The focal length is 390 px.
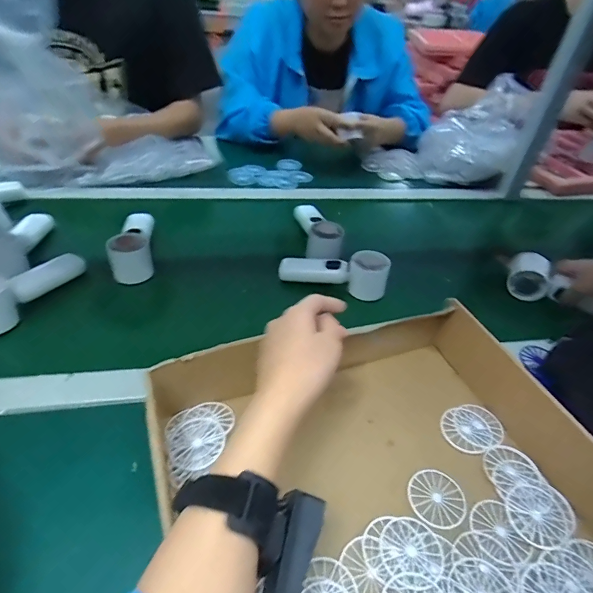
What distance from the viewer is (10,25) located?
30.00 inches

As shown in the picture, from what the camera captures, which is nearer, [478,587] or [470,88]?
[478,587]

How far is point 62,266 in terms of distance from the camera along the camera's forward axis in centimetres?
53.9

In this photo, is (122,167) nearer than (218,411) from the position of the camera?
No

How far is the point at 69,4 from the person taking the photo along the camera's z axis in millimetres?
779

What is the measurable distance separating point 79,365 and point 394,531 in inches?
19.63

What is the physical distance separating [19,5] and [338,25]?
0.637 m

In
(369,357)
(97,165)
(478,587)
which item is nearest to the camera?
(478,587)

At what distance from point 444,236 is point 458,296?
0.281 meters

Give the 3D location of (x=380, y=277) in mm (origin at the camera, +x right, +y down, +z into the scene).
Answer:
(121, -27, 560)

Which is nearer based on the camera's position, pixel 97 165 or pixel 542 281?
pixel 542 281

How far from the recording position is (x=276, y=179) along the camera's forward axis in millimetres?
836

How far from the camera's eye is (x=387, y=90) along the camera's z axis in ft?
3.326

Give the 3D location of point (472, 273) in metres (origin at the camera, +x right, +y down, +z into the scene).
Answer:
(0.292, -0.038, 0.648)

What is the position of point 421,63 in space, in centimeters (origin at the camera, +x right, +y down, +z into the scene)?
(51.0, -94.8, 159.1)

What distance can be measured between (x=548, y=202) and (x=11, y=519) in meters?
1.133

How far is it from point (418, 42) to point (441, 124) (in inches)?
33.62

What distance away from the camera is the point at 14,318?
48.0 cm

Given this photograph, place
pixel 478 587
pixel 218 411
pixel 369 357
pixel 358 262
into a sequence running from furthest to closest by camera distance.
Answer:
pixel 358 262, pixel 369 357, pixel 218 411, pixel 478 587

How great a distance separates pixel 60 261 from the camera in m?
0.538

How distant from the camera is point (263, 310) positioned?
26.25 inches

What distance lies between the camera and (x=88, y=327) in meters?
0.602

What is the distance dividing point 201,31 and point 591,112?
0.936m
